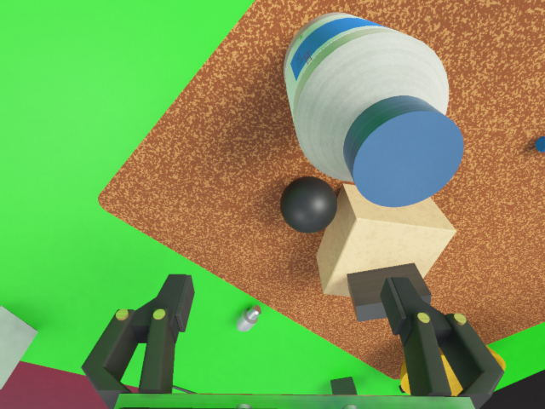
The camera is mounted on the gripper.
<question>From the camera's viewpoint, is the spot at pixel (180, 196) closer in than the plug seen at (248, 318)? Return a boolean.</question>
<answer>True</answer>
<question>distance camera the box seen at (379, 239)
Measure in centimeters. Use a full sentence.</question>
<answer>Seen from the camera, the box seen at (379, 239) lies at a depth of 20.3 cm.</answer>
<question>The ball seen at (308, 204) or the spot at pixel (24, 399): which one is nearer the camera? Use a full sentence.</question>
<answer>Depth-wise, of the ball seen at (308, 204) and the spot at pixel (24, 399), the nearer is the ball seen at (308, 204).</answer>
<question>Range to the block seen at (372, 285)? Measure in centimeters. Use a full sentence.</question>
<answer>The block seen at (372, 285) appears at a camera distance of 21.0 cm.</answer>
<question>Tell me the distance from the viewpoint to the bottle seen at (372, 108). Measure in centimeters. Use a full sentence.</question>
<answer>The distance between the lens and the bottle seen at (372, 108) is 8.6 cm.</answer>
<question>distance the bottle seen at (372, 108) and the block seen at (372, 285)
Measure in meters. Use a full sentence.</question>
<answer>The real-world distance between the bottle seen at (372, 108) and the block seen at (372, 285) is approximately 0.154 m.</answer>
